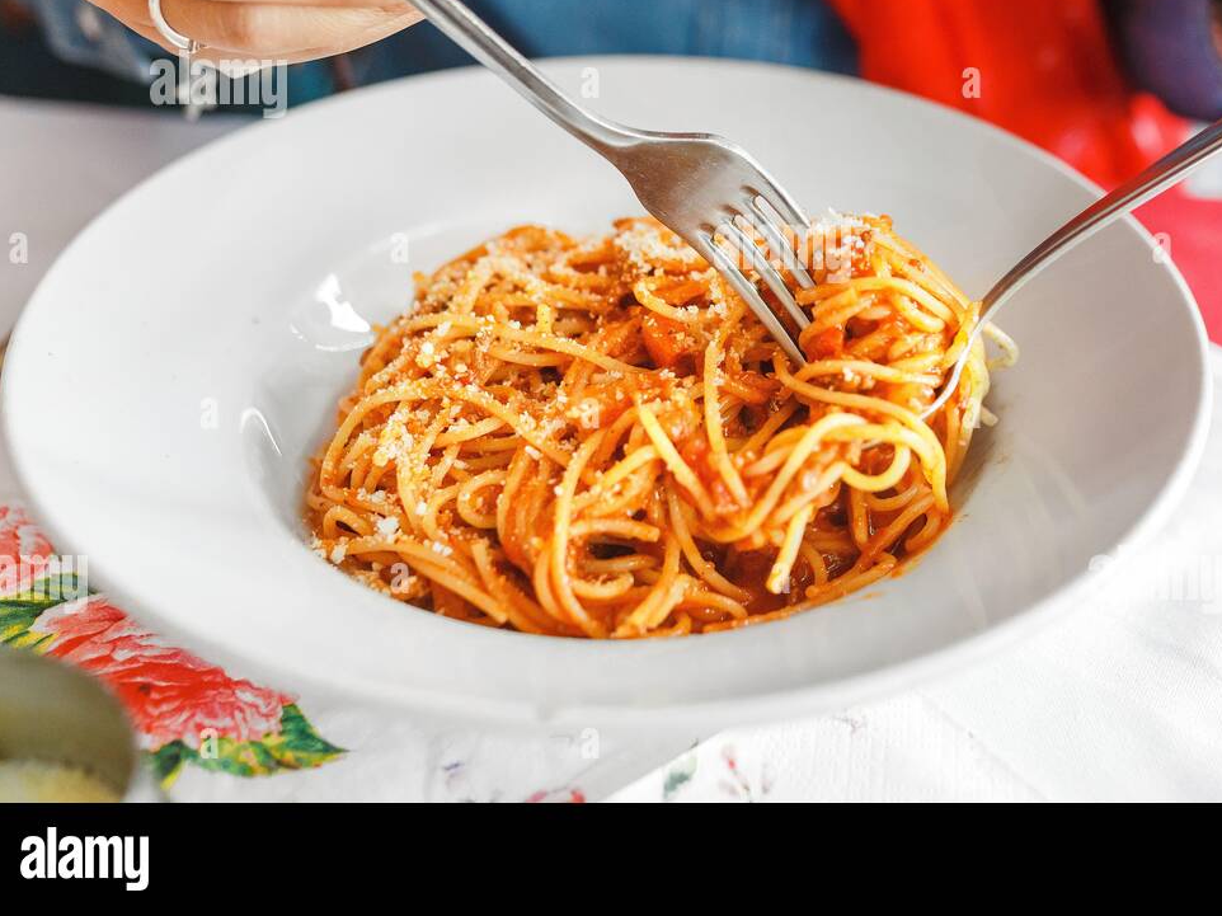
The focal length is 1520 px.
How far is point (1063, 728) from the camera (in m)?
0.291
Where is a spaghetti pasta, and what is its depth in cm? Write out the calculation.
Location: (648, 433)
Edge pixels: (310, 483), (985, 389)
Size in pixels = √((985 - 310)² + (483 - 389)²) = 682 px
Real size ≈ 14.3 cm
Distance from the camera = focal length × real size / size in pixels = 1520 × 14.3 / 682 = 31.9 cm
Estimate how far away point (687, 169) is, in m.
0.316
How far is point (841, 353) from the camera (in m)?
0.322
